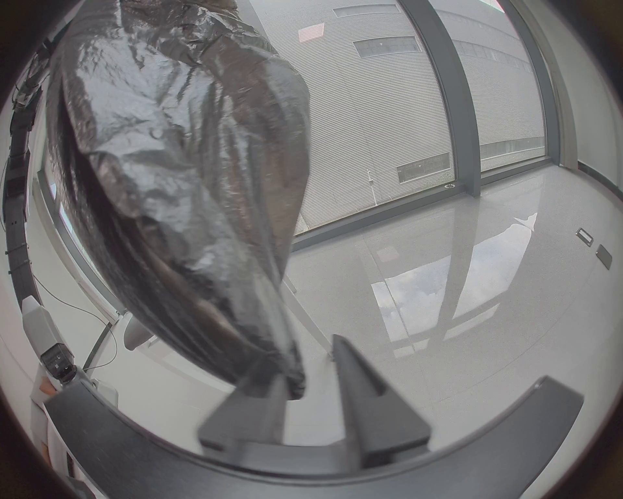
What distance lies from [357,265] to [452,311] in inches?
17.18

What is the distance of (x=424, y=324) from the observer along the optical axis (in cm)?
43.1

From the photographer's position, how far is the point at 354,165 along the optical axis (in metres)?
0.868

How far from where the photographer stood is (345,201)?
98.5cm

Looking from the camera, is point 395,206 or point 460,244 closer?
point 460,244

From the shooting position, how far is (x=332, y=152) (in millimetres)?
831

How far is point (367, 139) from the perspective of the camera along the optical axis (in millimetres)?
789

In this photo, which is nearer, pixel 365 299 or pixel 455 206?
pixel 365 299

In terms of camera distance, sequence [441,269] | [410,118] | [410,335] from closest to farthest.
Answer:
[410,335] < [441,269] < [410,118]

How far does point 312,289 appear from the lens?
0.749 meters

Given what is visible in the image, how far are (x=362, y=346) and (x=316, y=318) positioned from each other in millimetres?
213

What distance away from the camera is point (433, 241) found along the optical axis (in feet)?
2.179

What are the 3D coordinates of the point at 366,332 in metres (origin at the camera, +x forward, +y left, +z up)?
(0.500, -0.178, -0.267)

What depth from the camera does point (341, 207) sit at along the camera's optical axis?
1.008m

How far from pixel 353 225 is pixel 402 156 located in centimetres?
50.9

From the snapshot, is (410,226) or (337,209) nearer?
(410,226)

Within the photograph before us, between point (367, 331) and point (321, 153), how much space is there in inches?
34.02

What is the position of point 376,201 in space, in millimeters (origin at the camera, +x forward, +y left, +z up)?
(980, -399, 301)

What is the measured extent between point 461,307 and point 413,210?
2.200 ft

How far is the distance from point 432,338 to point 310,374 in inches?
15.08

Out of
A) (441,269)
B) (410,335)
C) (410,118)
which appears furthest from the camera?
(410,118)

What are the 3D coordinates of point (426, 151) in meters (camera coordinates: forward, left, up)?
(0.794, -0.690, 0.590)

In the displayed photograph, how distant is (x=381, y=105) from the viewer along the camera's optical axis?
678 mm
